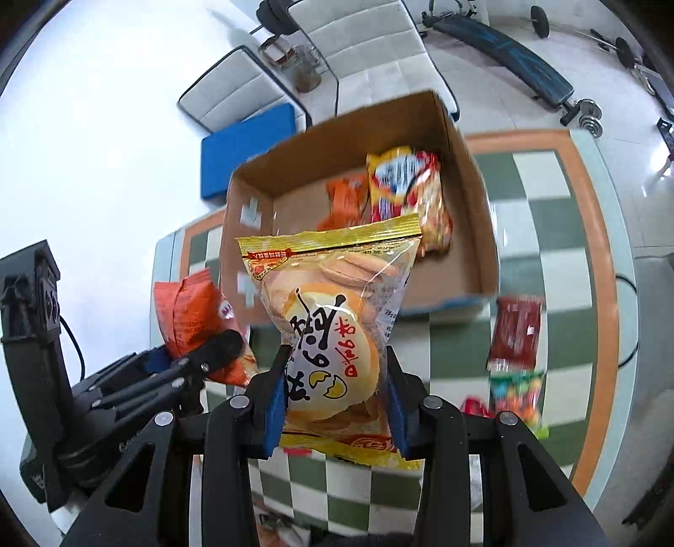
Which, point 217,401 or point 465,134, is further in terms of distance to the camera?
point 217,401

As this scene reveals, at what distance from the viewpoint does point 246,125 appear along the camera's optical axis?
88.1 centimetres

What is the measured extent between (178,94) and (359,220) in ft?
3.788

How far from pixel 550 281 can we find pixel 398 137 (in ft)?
0.964

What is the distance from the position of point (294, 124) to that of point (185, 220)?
1.889 feet

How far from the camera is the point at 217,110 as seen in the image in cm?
86.5

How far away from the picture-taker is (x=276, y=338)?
1.470 ft

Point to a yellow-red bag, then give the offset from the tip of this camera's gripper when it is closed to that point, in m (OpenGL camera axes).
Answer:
(407, 189), offset (0.093, 0.161, -0.182)

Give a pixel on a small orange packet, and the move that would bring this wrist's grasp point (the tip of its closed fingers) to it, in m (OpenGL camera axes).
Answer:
(343, 202), offset (0.013, 0.157, -0.233)

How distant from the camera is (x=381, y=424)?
0.104 m

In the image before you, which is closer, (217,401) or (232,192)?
(232,192)

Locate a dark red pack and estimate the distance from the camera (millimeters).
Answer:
[516, 333], 266 millimeters

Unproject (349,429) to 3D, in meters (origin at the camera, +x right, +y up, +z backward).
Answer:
(0.007, -0.066, -0.107)

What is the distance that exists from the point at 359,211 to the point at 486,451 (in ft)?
1.118

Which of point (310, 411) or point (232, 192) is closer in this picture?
point (310, 411)

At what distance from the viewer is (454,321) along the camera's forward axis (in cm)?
31.4

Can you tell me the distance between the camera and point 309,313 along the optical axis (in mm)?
98

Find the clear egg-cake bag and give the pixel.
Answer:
(333,328)

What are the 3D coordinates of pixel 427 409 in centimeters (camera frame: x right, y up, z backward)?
(2.9, -3.9, -7.2)

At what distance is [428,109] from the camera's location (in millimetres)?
269

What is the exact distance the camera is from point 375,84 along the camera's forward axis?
2.613ft
